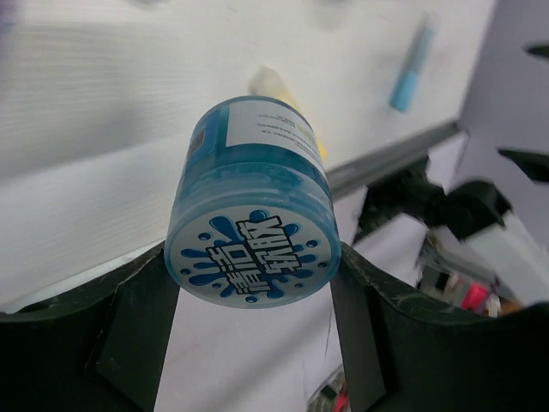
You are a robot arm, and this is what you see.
The surface at [433, 165] sits 635mm from the camera.
The range from the camera to the surface at [115, 151] is 205mm.
Between the surface at [433, 165] and the surface at [410, 344], the distance is 650mm.
The surface at [410, 344] is at a depth of 62mm.
The surface at [373, 342] and the surface at [70, 68] sit about 188mm from each other.
Of the surface at [373, 342] and the surface at [70, 68], the shallower in depth is the surface at [373, 342].
